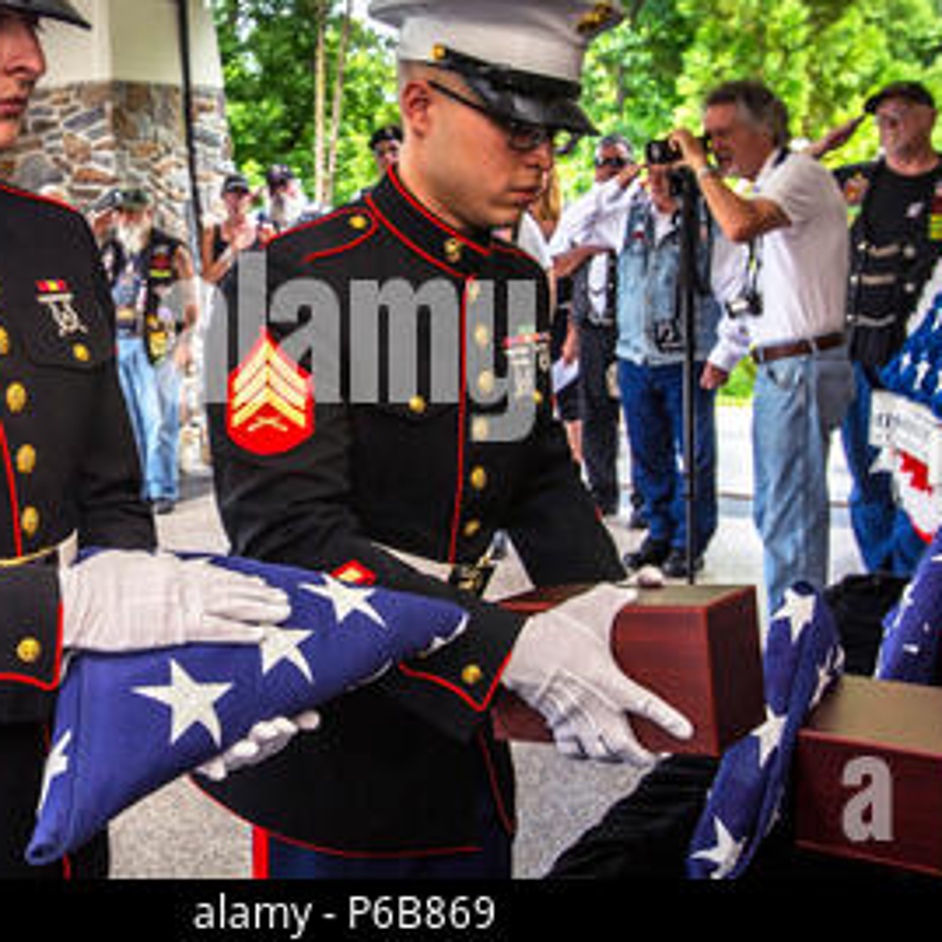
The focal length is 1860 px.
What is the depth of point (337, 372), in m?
2.211
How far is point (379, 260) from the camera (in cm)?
229.4
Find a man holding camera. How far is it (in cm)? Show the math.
Position in the image: (782, 313)
Edge pixels: (754, 82), (810, 579)
Size in the image = √((810 - 754)² + (579 - 82)²) = 500 px
True size ≈ 131.2 cm
Distance from the camera = focal length · true size / size in the image = 1860 · 131.2 / 500 = 488.1 cm
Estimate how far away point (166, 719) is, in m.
1.621
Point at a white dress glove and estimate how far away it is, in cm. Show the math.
Position in the image: (162, 604)
Edge pixels: (64, 600), (288, 607)
Size in the image = √((288 - 64)² + (607 - 600)²) = 224 px
True size ≈ 20.0 cm
Distance from the camera = focal length · true size / size in the image = 1860 · 20.0 / 224 = 166.1 cm
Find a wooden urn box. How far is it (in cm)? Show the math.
Position in the image: (670, 663)
Edge pixels: (502, 691), (761, 660)
Size in the image = √((761 - 502)² + (691 - 660)²) = 261 px
True size ≈ 25.4 cm
Distance from the camera = focal length · true size / size in the image = 1860 · 25.4 / 261 = 181.0 cm
